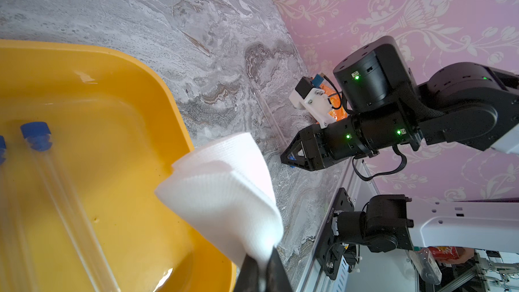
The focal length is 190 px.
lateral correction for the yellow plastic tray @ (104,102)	left: 6.5 in
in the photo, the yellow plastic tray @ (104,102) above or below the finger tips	above
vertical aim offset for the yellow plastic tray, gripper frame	up: 1.4 in
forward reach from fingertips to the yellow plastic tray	5.4 in
